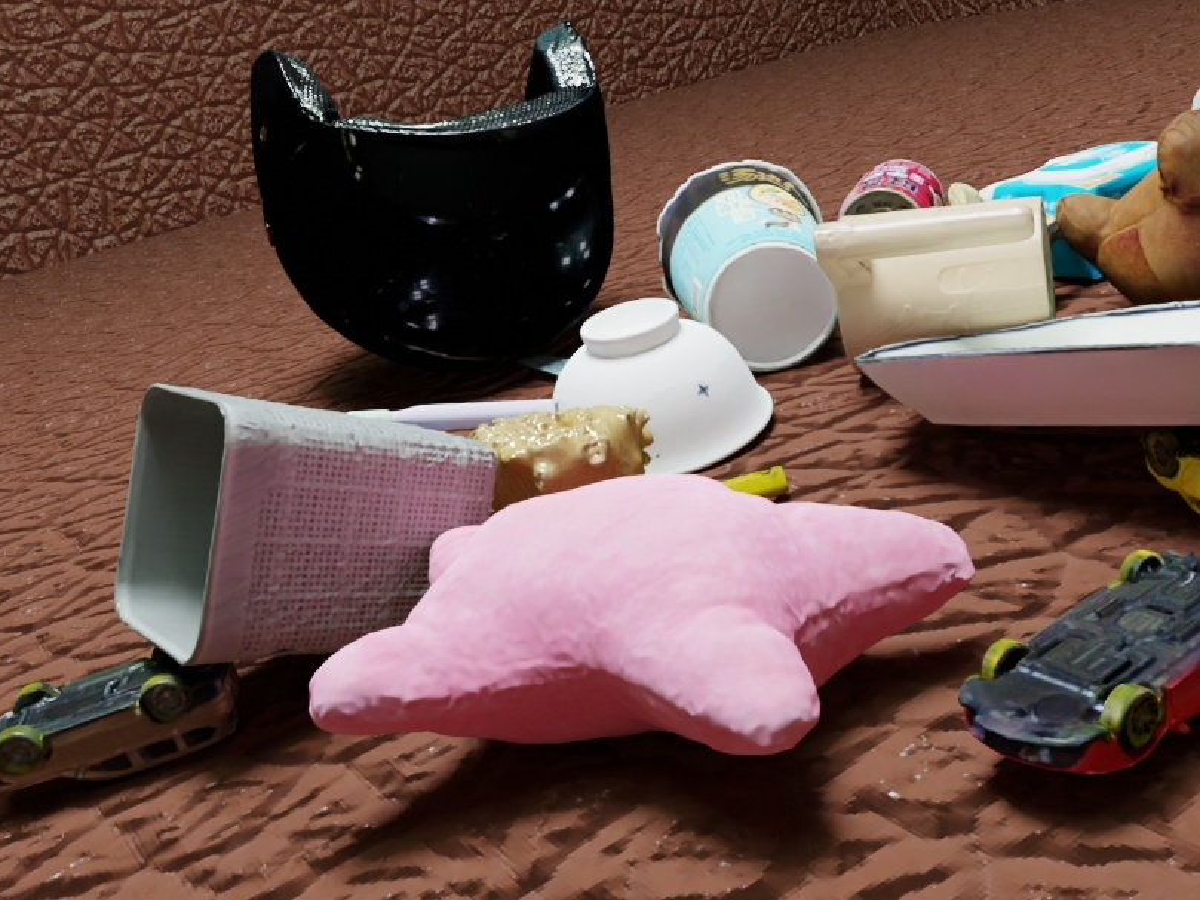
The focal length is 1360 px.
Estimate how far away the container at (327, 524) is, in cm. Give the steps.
Edges: (124, 512), (491, 512)
Physical size ≈ 13.9 cm
Apparent size = 491 − 124 = 367 px
Distance from the camera = focal length × physical size / apparent size = 1360 × 13.9 / 367 = 51.5 cm
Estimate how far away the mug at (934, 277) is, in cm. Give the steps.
Edges: (830, 282), (1049, 241)
Physical size ≈ 11.3 cm
Apparent size = √((1049 − 830)² + (282 − 241)²) = 223 px
Distance from the camera = focal length × physical size / apparent size = 1360 × 11.3 / 223 = 68.9 cm
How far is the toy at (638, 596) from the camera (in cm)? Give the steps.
Edges: (309, 708), (971, 563)
Physical size ≈ 22.0 cm
Apparent size = √((971 − 309)² + (708 − 563)²) = 678 px
Distance from the camera = focal length × physical size / apparent size = 1360 × 22.0 / 678 = 44.1 cm
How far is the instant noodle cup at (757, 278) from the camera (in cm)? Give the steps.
Edges: (757, 159), (757, 373)
Physical size ≈ 12.7 cm
Apparent size = 373 − 159 = 214 px
Distance from the camera = focal length × physical size / apparent size = 1360 × 12.7 / 214 = 80.7 cm
